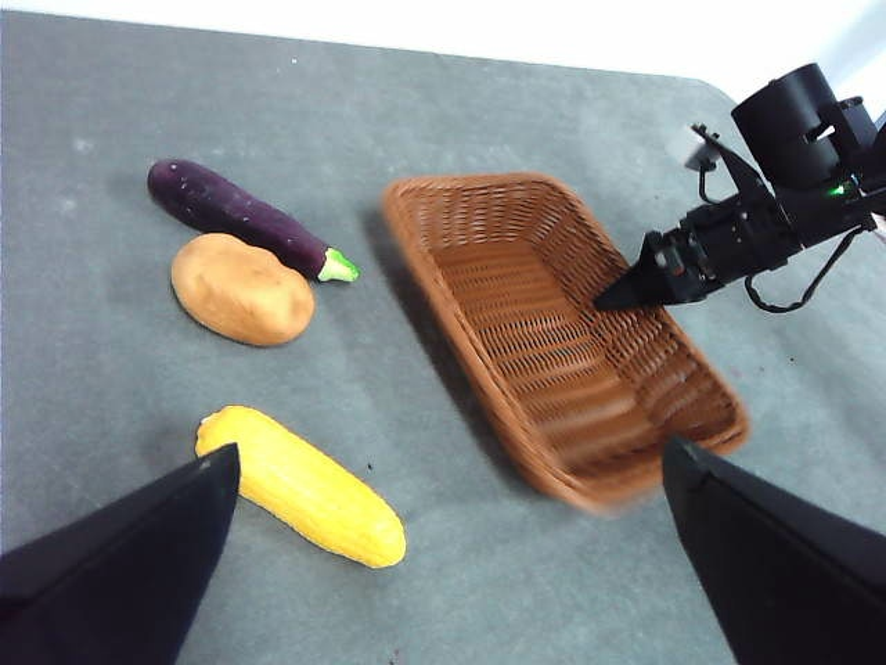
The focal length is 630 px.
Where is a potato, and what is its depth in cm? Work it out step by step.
Location: (231, 284)
Endpoints: (174, 257), (307, 324)
Size in pixels = √((307 − 174)² + (324 − 257)²) = 149 px
Real size ≈ 9.4 cm
Distance = focal length × real size / size in pixels = 630 × 9.4 / 149 = 39.7 cm
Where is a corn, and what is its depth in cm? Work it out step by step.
Location: (287, 477)
Endpoints: (204, 421), (403, 554)
Size in pixels = √((403 − 204)² + (554 − 421)²) = 239 px
Real size ≈ 13.5 cm
Distance = focal length × real size / size in pixels = 630 × 13.5 / 239 = 35.6 cm
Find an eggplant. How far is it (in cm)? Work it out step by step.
Location: (191, 193)
Endpoints: (150, 169), (345, 280)
Size in pixels = √((345 − 150)² + (280 − 169)²) = 224 px
Real size ≈ 16.6 cm
Distance = focal length × real size / size in pixels = 630 × 16.6 / 224 = 46.7 cm
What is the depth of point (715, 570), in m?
0.11
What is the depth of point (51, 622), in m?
0.08
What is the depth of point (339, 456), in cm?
40.6
